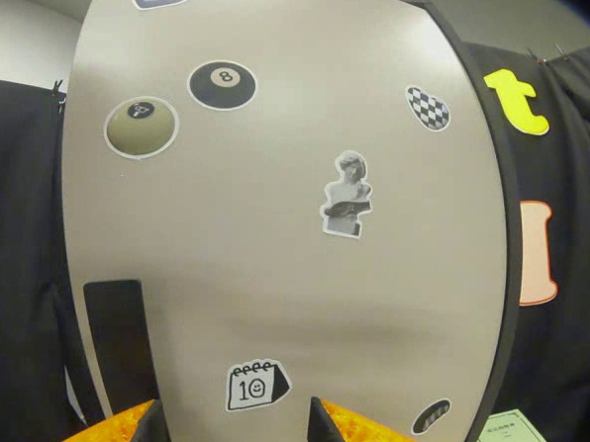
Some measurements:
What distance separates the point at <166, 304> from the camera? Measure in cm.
About 13.2 cm.

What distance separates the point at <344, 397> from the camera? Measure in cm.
About 15.1 cm.

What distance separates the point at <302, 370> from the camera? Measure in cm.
About 14.6 cm.

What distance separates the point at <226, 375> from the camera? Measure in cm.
About 13.5 cm.

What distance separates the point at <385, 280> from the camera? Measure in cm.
About 16.3 cm.

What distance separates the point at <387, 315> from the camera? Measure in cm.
About 16.1 cm.

